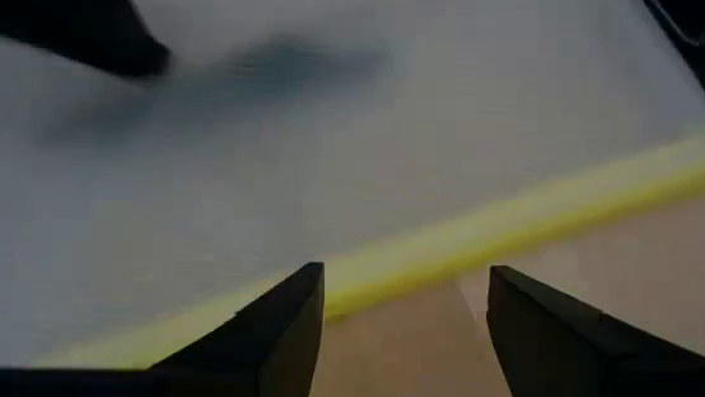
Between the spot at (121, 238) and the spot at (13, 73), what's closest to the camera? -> The spot at (121, 238).
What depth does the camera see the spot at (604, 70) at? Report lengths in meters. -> Around 0.170m.
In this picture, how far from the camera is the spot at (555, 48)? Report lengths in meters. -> Around 0.175m.
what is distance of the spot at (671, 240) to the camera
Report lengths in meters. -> Around 0.150m.
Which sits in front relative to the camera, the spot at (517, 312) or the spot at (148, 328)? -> The spot at (517, 312).
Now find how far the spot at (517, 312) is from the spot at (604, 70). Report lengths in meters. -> Around 0.137m.
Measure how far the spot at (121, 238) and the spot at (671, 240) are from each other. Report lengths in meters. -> Around 0.223m.
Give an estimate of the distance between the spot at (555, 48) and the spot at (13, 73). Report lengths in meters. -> Around 0.263m.
